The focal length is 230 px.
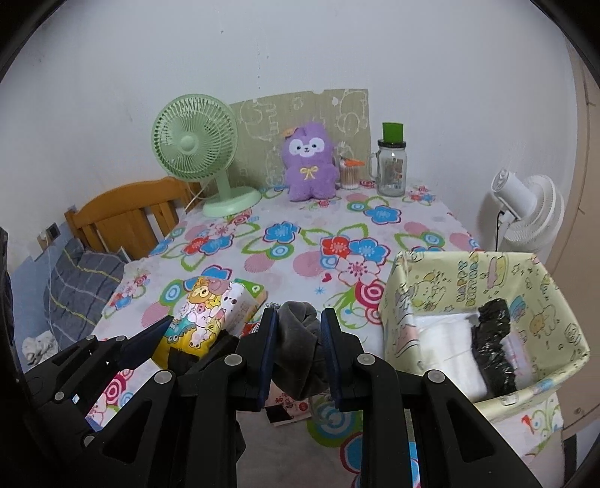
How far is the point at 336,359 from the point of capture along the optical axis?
0.264ft

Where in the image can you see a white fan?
(524, 210)

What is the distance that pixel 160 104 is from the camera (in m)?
0.539

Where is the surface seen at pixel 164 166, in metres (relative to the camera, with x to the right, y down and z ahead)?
(-0.329, -0.223, 0.467)

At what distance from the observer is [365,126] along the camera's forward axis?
22.37 inches

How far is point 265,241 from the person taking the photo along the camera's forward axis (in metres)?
0.443

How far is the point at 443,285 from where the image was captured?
0.677ft

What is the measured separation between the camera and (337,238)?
1.373 ft

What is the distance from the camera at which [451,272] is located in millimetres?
197

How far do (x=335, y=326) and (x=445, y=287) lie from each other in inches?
6.86

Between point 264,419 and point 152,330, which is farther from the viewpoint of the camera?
point 264,419

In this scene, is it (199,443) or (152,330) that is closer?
(199,443)

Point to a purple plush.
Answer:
[309, 165]

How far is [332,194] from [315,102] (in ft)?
0.912

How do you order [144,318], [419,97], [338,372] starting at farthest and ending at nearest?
1. [419,97]
2. [144,318]
3. [338,372]

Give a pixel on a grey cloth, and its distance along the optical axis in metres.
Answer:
[300, 345], 0.114 metres

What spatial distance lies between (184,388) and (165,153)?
1.799 ft

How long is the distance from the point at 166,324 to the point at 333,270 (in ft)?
0.850

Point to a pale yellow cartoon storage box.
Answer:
[539,274]

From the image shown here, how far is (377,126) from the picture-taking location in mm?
561

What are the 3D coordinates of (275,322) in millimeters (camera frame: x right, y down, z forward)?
(-11, 32, 111)
